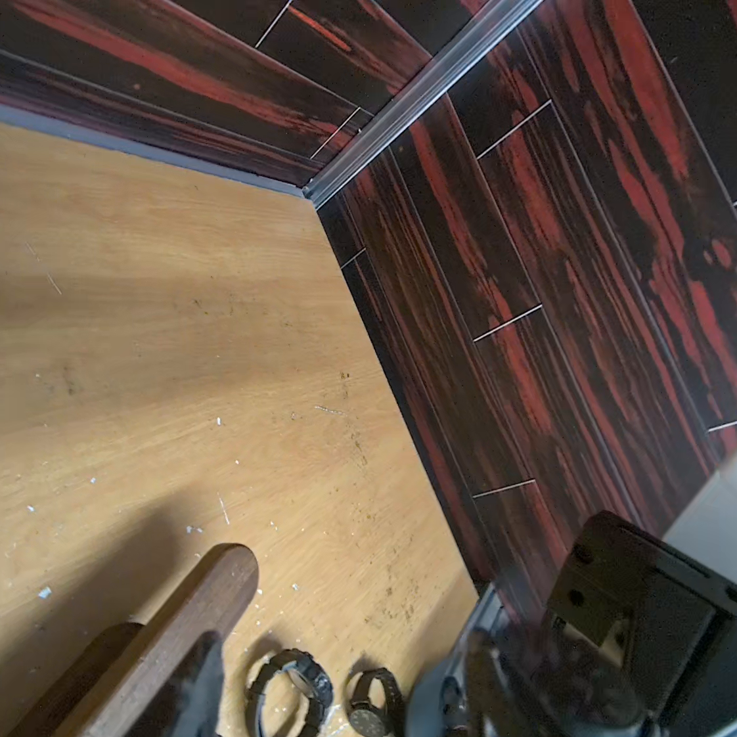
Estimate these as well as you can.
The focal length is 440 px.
the black watch at x=374, y=720 lateral side vs the fingertips: right
the black watch at x=374, y=720 depth along approach from the fingertips (inches): 7.9
Image up/down needed from the tool axis for the black watch at x=374, y=720: down
